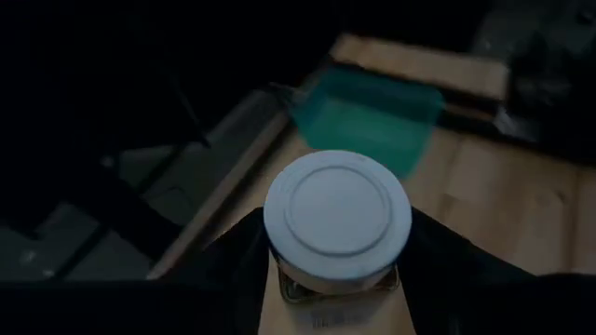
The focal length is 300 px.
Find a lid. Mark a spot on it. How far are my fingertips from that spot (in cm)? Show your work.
Where the fingertips would meet: at (328, 222), depth: about 11.0 cm
Lid: at (338, 210), depth: about 9.0 cm
Ahead = object depth - fingertip depth = 9.0 - 11.0 = -2.0 cm
Right of the fingertips: about 0.1 cm
Down from the fingertips: about -0.7 cm
Straight-line distance = sqrt(ahead^2 + right^2 + down^2) = sqrt((-2.0)^2 + 0.1^2 + (-0.7)^2) = 2.1 cm
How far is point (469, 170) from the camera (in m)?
0.418
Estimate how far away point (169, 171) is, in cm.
166.0
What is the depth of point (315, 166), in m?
0.099
